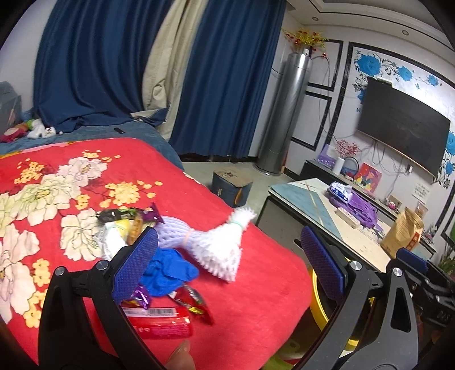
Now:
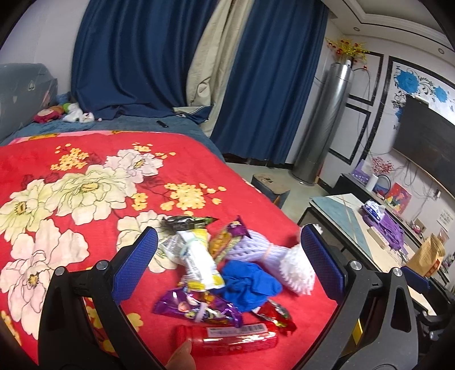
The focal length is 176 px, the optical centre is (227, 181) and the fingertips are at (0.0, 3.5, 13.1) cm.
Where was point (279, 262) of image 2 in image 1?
[191, 246]
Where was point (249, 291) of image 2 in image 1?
[161, 275]
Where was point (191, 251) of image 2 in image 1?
[107, 237]
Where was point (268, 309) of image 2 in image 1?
[184, 294]
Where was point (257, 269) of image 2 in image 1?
[172, 254]
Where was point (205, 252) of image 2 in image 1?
[118, 237]
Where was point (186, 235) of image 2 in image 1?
[109, 225]
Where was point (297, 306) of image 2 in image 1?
[225, 293]
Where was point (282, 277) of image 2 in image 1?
[197, 262]
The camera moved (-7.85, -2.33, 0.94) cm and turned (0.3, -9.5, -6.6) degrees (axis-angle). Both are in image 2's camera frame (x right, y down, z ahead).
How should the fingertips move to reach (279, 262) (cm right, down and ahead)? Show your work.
In image 1: (191, 246)
Lens distortion: too large to triangulate
Depth ≈ 18.9 cm
Right of the camera ≈ 6.2 cm
Down from the camera ≈ 9.8 cm
From the fingertips = (right, down, depth) - fingertips = (6.2, 9.8, 18.9) - (0.0, 3.5, 13.1) = (6.2, 6.3, 5.8) cm
Between the fingers? no
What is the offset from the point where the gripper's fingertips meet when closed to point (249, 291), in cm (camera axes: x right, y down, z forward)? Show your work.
In image 1: (161, 275)
Lens distortion: too large to triangulate
Depth ≈ 15.8 cm
Right of the camera ≈ 2.3 cm
Down from the camera ≈ 11.7 cm
From the fingertips = (right, down, depth) - fingertips = (2.3, 11.7, 15.8) - (0.0, 3.5, 13.1) = (2.3, 8.2, 2.7) cm
Between the fingers? no
